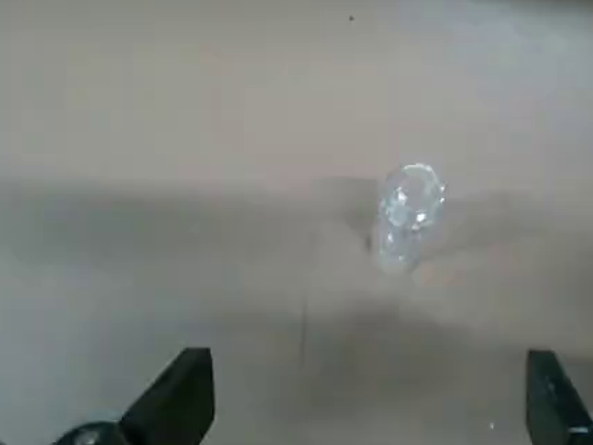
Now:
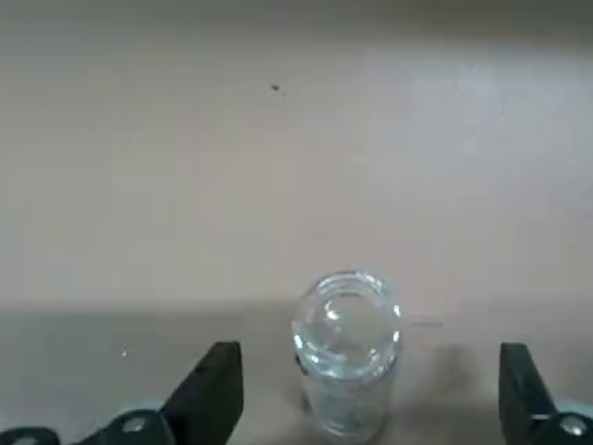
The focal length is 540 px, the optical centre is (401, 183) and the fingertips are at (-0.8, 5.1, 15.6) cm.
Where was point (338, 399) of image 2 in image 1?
[393, 240]
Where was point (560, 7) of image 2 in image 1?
out of view
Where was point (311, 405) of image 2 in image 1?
[372, 243]
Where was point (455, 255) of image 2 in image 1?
[478, 159]
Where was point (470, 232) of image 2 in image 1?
[490, 144]
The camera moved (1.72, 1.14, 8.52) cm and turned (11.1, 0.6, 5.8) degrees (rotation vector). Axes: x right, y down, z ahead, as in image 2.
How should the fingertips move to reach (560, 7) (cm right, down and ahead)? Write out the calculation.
Match in image 1: out of view, so can't triangulate
Depth ≈ 29.7 cm
Right of the camera = (x - centre x) · depth / focal length = (560 - 401) · 29.7 / 540 = 8.7 cm
Down from the camera = (y - centre y) · depth / focal length = (7 - 183) · 29.7 / 540 = -9.7 cm
Offset = (right, down, depth) - fingertips = (8.7, -9.7, 29.7) - (-0.8, 5.1, 15.6) = (9.5, -14.8, 14.1) cm
Between the fingers? no
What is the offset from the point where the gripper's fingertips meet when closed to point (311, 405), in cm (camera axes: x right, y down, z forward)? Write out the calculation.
Match in image 1: (372, 243)
Lens distortion: small
Without the rotation = (372, 243) rotated by (-11.1, -0.6, -5.8) degrees = (377, 356)
Shift in x = 377 - 311 = 66 px
Pixels from centre = 377 - 401 = -24 px
Depth = (focal length · move right - pixels from centre · move ahead) / shift = (540 · 1.72 - (-24) · 8.52) / 66 = (928.8 - (-204.48)) / 66 = 1133.28 / 66 = 17.2 cm
Right of the camera = (x - centre x) · depth / focal length = (311 - 401) · 17.2 / 540 = -2.9 cm
Down from the camera = (y - centre y) · depth / focal length = (405 - 183) · 17.2 / 540 = 7.1 cm
Offset = (right, down, depth) - fingertips = (-2.9, 7.1, 17.2) - (-0.8, 5.1, 15.6) = (-2.1, 2.0, 1.6) cm
Between the fingers? no
